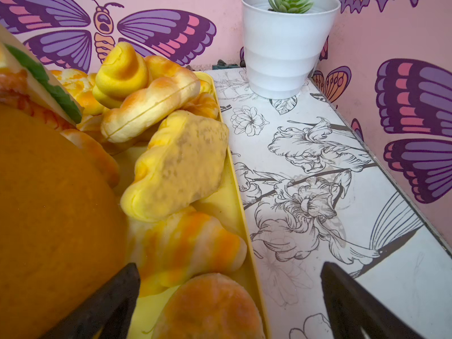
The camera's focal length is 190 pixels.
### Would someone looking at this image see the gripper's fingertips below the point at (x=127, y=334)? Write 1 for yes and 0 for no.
0

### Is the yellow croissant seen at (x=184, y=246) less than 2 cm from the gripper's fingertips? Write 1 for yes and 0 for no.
0

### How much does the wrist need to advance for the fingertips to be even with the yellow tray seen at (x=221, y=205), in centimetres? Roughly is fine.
9

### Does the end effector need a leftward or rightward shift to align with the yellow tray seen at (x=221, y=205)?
left

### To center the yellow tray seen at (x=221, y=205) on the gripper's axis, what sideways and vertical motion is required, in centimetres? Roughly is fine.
1 to the left / 3 down

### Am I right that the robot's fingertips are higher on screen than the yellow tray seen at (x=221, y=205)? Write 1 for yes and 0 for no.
0

